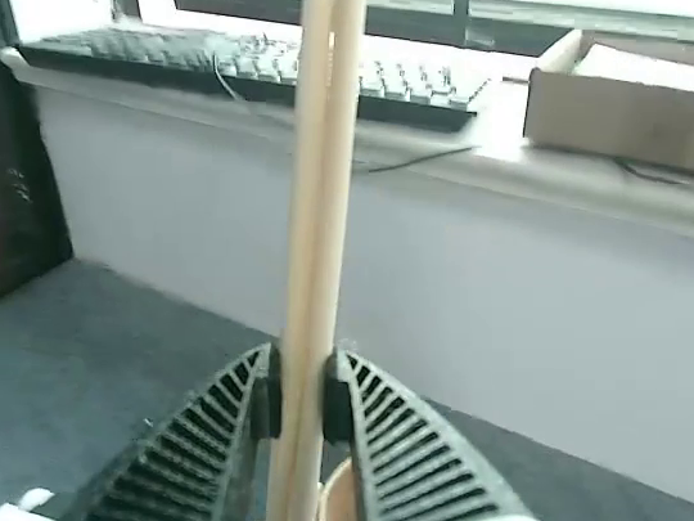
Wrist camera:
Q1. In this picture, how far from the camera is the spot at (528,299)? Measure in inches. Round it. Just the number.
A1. 19

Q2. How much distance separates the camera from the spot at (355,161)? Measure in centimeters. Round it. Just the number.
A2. 48

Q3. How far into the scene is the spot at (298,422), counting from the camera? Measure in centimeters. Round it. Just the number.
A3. 13

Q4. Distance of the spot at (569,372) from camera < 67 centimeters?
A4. yep

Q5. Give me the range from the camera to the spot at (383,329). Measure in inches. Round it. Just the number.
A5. 23

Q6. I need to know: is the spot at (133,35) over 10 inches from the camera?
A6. yep

